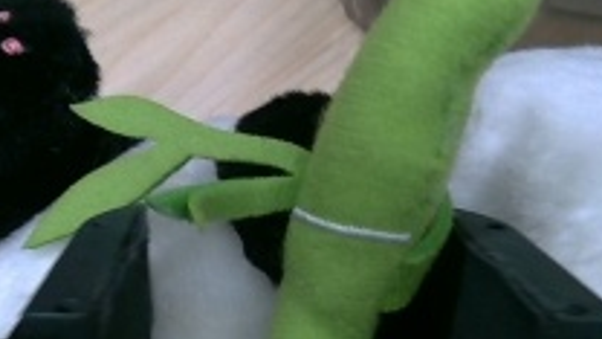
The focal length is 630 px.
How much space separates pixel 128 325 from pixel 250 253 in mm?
31

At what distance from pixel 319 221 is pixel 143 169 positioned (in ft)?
0.110

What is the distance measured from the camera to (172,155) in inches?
3.94

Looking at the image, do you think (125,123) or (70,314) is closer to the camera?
(70,314)

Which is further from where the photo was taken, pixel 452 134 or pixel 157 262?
pixel 157 262

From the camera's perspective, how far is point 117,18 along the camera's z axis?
0.259m

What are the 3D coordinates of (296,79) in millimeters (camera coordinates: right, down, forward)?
(-2, -33, 243)

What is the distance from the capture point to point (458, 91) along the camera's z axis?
0.264ft

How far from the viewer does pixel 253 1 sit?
261 mm

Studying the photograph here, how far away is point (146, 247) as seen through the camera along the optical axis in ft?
0.288

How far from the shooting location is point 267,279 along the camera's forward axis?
0.104 meters

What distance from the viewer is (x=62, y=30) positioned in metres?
0.121

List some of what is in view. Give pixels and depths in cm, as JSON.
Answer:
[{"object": "green felt bamboo stalk", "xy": [377, 169], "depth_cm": 8.0}]

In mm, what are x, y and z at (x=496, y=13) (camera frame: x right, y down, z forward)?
(23, -18, 79)

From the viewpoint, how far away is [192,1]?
26.2cm

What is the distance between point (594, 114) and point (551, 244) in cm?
2.7

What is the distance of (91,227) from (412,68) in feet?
0.160

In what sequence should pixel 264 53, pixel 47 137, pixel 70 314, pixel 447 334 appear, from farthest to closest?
1. pixel 264 53
2. pixel 47 137
3. pixel 447 334
4. pixel 70 314
